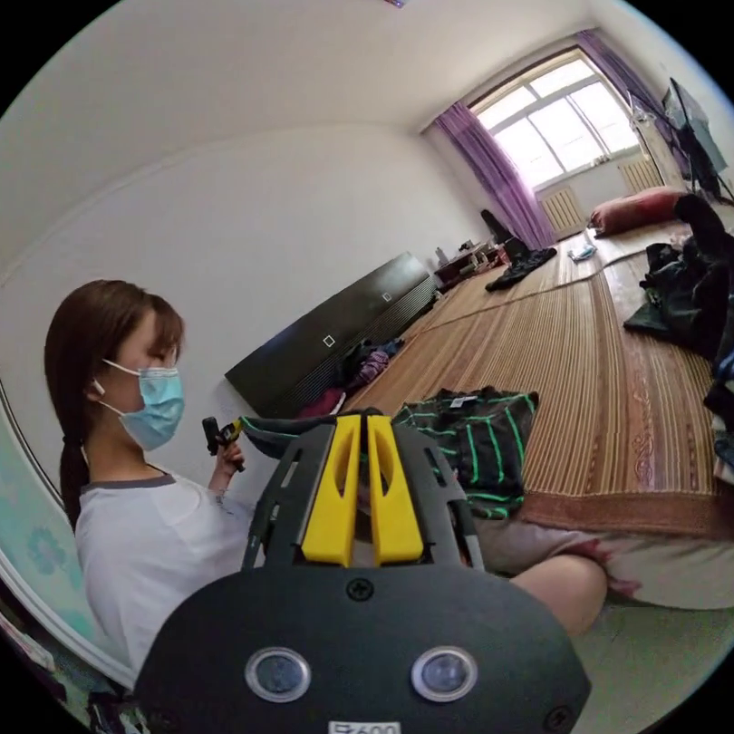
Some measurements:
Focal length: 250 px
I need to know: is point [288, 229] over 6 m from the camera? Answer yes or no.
No
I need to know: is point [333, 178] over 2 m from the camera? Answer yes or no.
Yes
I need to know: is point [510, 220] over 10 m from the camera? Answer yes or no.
No
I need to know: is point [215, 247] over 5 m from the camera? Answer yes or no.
No
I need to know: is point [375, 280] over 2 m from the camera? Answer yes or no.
Yes
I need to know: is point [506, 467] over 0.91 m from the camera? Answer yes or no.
No
